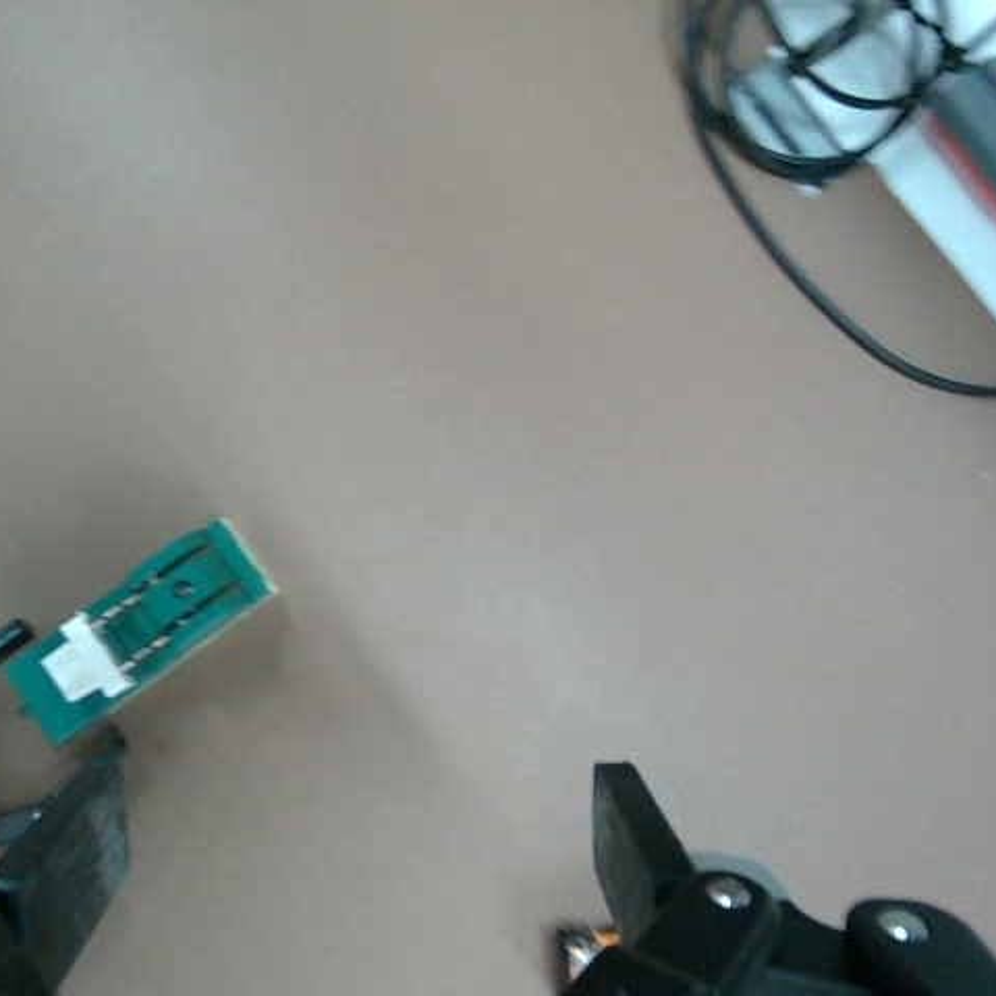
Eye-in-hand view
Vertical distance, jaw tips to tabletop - 23.7 centimeters
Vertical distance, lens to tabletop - 40.7 centimeters
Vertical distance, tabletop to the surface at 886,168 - 0.0 centimeters
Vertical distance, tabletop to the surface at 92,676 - 4.1 centimeters
